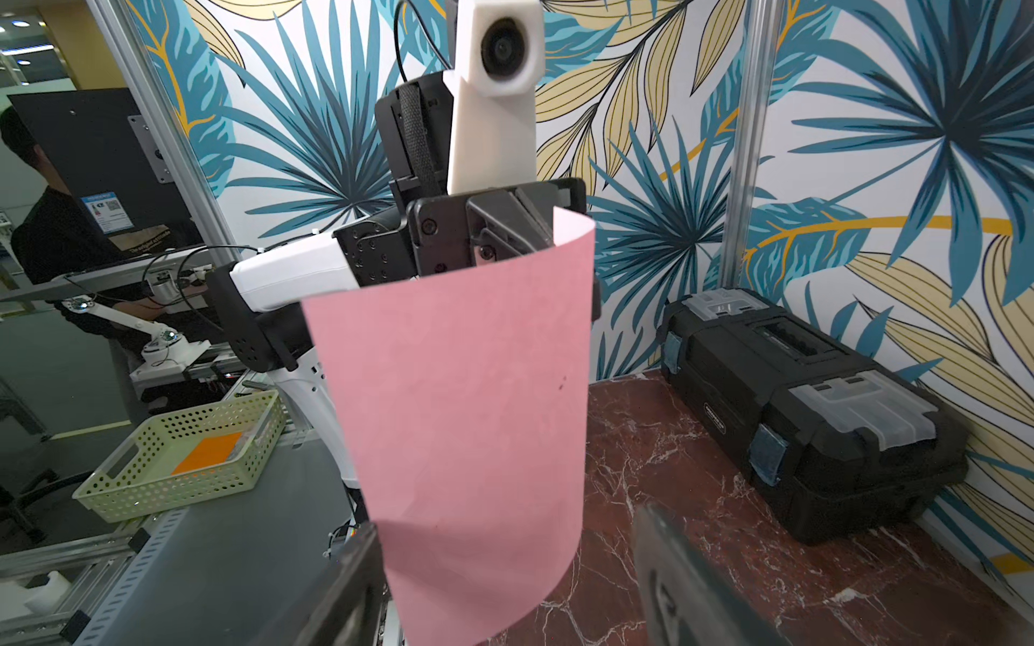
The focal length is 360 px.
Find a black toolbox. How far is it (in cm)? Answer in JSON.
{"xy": [845, 442], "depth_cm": 43.3}
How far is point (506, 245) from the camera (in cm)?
15.9
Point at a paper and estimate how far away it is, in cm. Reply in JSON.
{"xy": [105, 209], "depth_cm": 68.9}
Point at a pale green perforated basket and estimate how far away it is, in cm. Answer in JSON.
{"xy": [131, 487], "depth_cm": 66.9}
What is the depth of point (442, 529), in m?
0.096
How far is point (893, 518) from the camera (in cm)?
49.9
